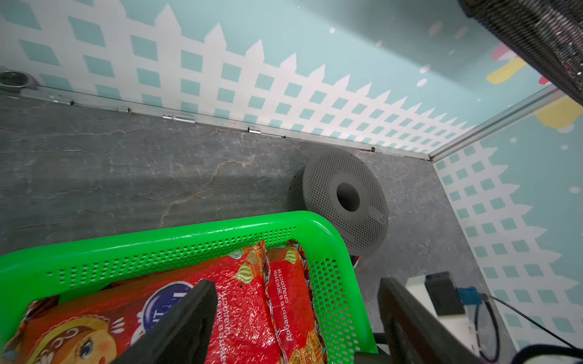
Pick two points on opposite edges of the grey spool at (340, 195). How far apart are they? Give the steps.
Physical span ~ 19.8 cm
Edge pixels: (302, 169), (387, 229)
Span in pixels = sqrt((387 - 302)**2 + (229 - 169)**2) = 104 px
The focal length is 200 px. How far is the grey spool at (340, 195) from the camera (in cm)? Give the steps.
Depth = focal length * physical span / span in pixels = 200 * 19.8 / 104 = 38.1 cm
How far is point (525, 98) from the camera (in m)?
0.565
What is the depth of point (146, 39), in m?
0.283
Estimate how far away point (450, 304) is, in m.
0.206
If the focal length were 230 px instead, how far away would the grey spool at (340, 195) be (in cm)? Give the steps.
Depth = focal length * physical span / span in pixels = 230 * 19.8 / 104 = 43.8 cm
